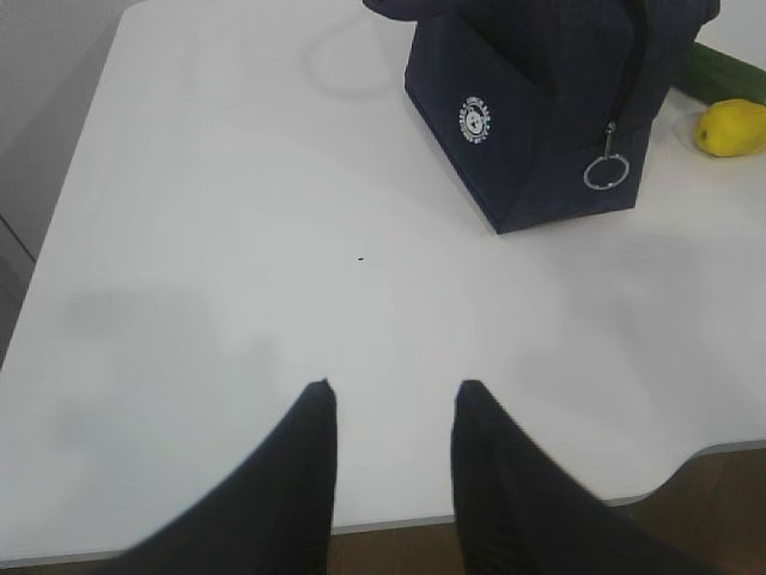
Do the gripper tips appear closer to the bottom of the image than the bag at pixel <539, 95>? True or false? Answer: true
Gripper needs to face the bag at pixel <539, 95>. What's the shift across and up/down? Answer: right: 3.7 inches and up: 1.7 inches
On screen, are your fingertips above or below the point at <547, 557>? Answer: above
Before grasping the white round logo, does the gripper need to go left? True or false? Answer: false
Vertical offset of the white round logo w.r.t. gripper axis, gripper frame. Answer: up: 0.9 inches
